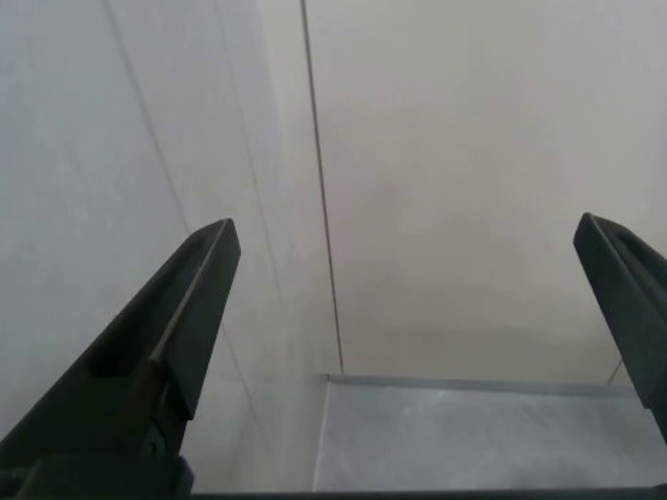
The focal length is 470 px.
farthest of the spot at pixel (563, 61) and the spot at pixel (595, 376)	The spot at pixel (595, 376)
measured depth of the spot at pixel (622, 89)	15.3 inches
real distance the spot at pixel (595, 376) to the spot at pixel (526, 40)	21.2 inches
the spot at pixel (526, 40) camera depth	14.6 inches
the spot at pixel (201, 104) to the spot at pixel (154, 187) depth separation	1.7 inches
